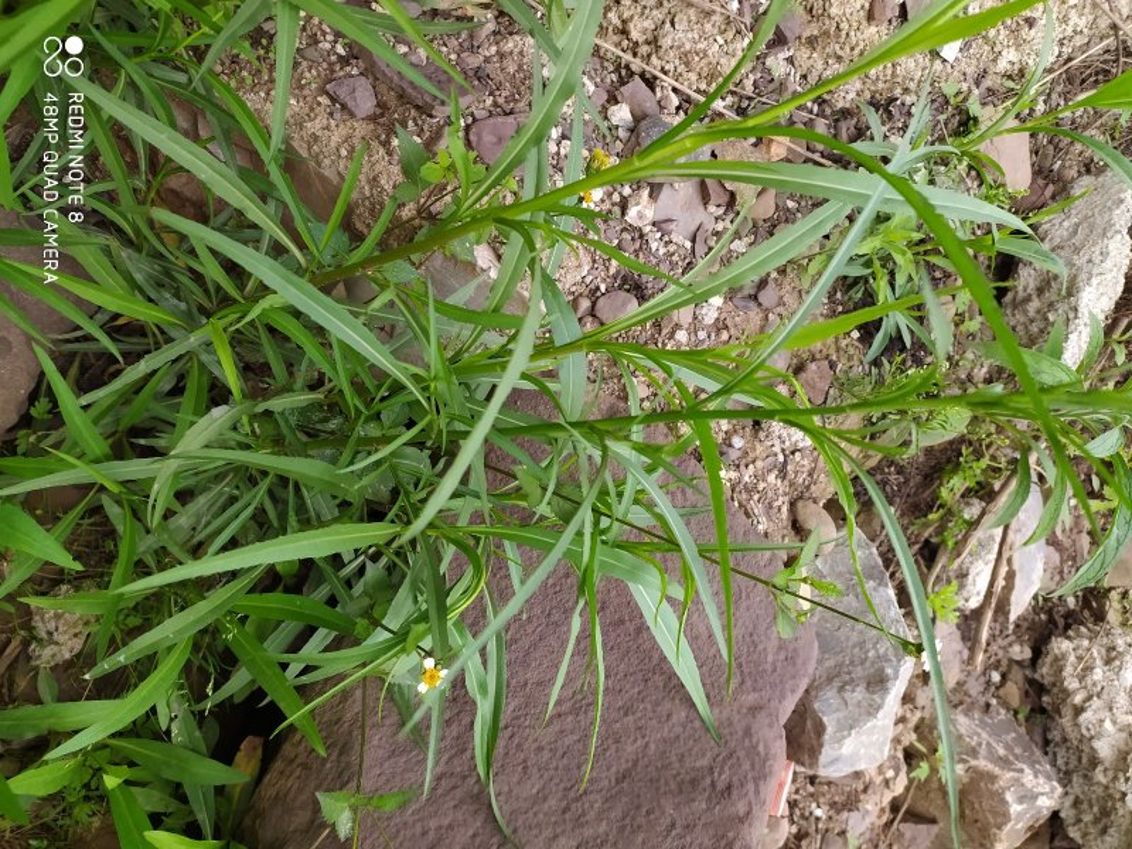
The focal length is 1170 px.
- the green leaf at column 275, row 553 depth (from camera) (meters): 0.483
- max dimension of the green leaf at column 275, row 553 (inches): 4.7
